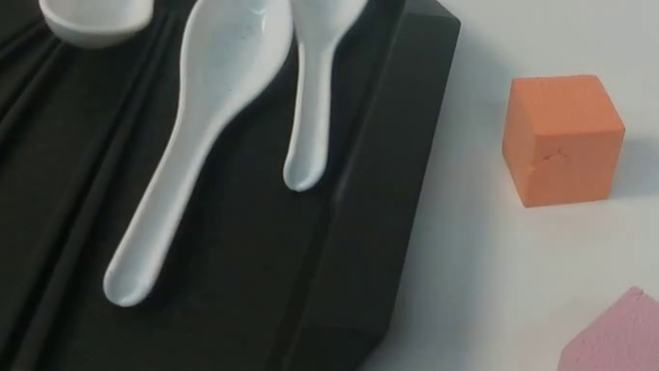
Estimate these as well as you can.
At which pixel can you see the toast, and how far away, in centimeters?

no toast in this image

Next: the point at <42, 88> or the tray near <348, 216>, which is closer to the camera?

tray near <348, 216>

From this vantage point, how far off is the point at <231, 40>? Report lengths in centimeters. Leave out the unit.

40.0

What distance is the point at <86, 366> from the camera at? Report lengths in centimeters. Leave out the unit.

29.3

